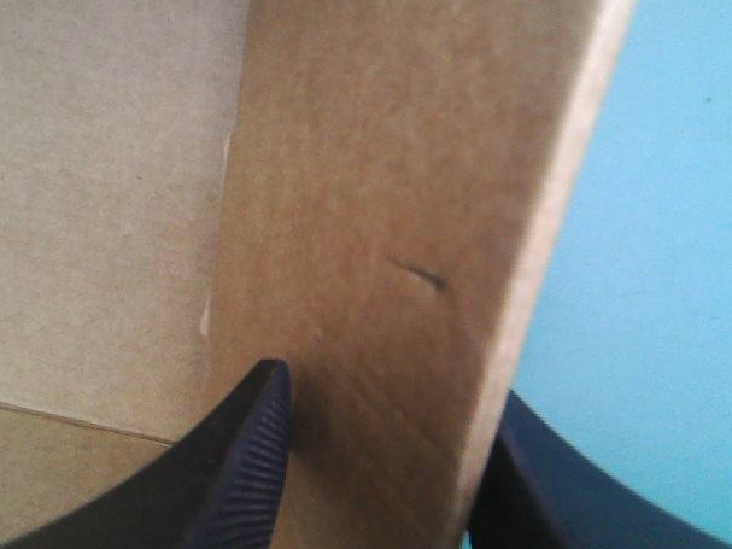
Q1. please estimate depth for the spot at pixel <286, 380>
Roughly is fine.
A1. around 11 centimeters

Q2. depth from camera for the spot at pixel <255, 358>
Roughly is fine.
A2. around 16 centimeters

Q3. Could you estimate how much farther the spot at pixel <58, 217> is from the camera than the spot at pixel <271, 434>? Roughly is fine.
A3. around 10 centimeters

